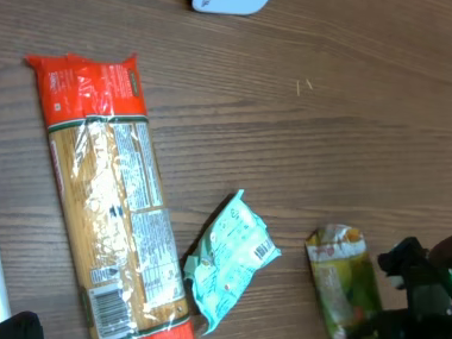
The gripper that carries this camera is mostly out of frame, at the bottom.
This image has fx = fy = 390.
sideways move to the teal packet: Left: 0.5cm.
the white barcode scanner up/down from approach axis (gripper frame): Up: 7.9cm.
fingers to the white barcode scanner forward along the gripper's pointing direction: 39.1cm.
the teal packet forward distance from tips along the approach axis: 24.2cm.
